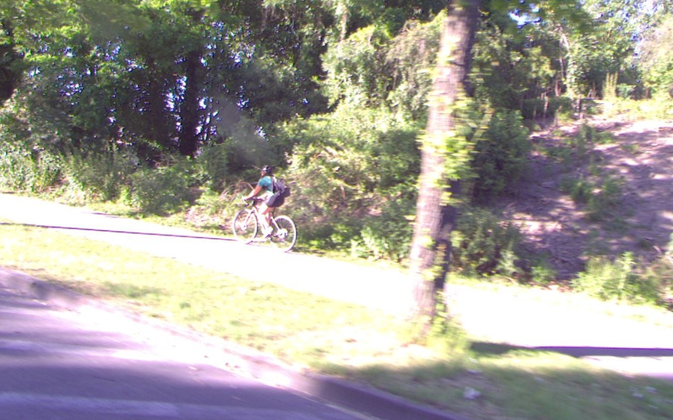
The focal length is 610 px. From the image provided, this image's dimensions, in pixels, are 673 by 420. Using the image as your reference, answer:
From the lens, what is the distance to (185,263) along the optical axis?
32.4 feet

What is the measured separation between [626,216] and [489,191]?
3257mm

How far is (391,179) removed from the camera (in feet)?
46.5

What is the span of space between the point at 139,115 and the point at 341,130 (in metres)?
9.23

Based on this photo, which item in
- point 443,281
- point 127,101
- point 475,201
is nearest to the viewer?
point 443,281

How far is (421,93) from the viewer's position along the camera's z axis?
57.9 feet

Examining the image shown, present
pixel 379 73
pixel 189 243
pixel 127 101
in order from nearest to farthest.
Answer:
pixel 189 243, pixel 379 73, pixel 127 101

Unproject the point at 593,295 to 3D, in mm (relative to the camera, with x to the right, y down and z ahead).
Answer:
(4588, 1464, 10580)

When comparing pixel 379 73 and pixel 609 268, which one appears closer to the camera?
pixel 609 268

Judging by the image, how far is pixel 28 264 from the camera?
27.6 ft

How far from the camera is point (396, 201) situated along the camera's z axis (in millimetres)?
12785

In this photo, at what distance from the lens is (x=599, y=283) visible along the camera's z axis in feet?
34.2

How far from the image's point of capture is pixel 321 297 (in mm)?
8102

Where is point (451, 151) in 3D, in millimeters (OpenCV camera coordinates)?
(1114, -545, 5779)

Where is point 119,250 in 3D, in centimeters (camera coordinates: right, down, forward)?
(-367, 65, 1061)

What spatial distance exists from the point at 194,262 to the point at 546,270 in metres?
6.50

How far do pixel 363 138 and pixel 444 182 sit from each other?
11833 millimetres

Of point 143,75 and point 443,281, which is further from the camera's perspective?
point 143,75

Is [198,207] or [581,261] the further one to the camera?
[198,207]

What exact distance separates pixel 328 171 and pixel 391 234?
12.1ft

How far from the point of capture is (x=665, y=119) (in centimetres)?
1753

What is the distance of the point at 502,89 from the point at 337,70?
195 inches

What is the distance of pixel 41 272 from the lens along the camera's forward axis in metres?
7.76
